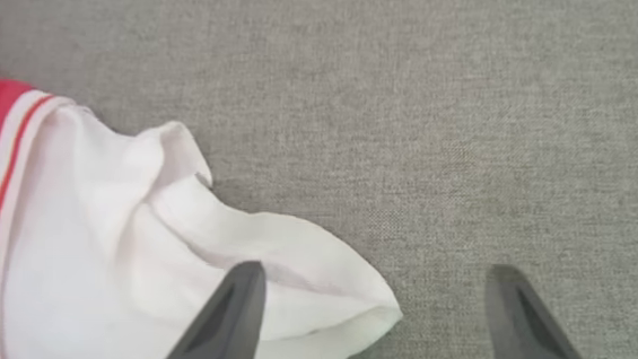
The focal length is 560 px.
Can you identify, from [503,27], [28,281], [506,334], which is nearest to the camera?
[506,334]

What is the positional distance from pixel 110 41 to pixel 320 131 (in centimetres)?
9.8

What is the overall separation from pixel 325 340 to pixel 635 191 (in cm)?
10.3

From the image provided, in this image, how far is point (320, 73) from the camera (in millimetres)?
201

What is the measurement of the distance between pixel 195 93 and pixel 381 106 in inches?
2.69

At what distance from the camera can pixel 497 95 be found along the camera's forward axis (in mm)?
184

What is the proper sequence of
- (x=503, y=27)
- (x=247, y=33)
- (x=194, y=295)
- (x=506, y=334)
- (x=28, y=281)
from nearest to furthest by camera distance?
(x=506, y=334)
(x=194, y=295)
(x=28, y=281)
(x=503, y=27)
(x=247, y=33)

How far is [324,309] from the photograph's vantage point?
14.4 centimetres

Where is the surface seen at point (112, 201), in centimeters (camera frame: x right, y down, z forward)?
(-5.9, 0.7, 16.8)

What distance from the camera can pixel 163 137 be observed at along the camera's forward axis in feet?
0.601

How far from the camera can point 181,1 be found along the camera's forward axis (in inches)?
9.05

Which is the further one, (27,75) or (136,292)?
(27,75)

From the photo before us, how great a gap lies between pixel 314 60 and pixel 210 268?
0.089 meters

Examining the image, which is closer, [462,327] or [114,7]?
[462,327]

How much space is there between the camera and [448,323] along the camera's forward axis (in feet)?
0.523

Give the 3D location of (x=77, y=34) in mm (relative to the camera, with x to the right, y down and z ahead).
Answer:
(-96, -58, 234)

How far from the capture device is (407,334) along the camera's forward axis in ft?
0.526

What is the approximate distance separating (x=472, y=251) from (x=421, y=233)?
16mm

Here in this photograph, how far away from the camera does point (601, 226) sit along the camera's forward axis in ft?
0.528

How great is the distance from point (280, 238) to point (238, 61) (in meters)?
0.082

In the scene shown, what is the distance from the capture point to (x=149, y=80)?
215 millimetres

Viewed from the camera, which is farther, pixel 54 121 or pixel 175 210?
pixel 54 121

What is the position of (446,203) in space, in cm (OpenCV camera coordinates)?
(4.0, 0.8, 17.3)
